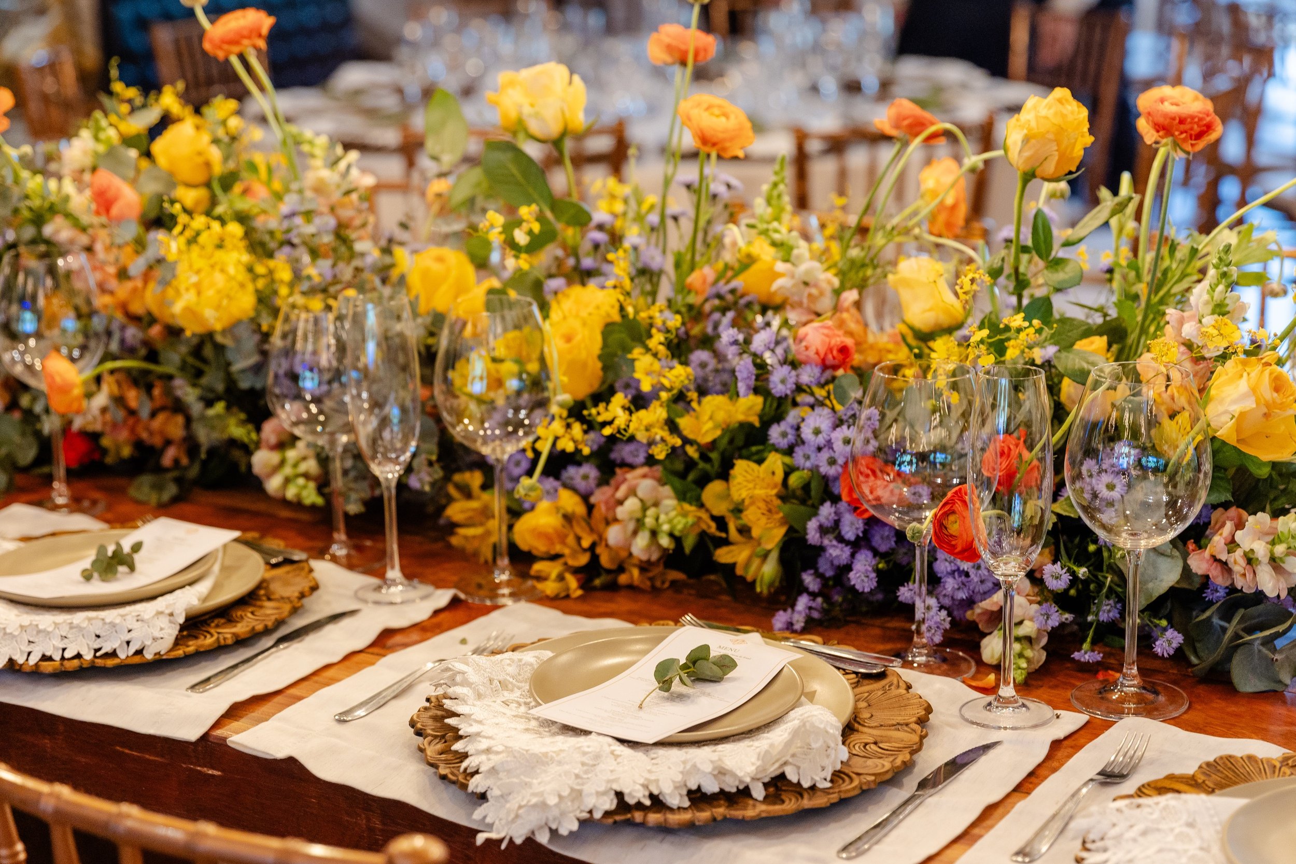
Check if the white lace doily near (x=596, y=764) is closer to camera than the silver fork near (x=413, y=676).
Yes.
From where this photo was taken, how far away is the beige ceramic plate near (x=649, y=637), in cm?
142.6 cm.
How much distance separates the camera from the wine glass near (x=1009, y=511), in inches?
52.2 in.
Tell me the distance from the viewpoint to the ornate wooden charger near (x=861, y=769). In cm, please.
126.7 cm.
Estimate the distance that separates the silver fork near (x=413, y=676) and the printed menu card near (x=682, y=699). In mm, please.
228 mm.
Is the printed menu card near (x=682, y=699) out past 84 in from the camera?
No.
